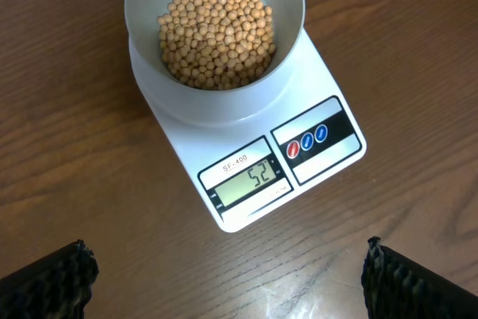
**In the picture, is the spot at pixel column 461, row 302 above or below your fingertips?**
below

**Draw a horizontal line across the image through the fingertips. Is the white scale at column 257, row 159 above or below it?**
above

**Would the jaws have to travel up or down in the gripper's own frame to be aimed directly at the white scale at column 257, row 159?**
down

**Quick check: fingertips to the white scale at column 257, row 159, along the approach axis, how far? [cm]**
15.3 cm

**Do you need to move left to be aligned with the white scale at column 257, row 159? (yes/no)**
no

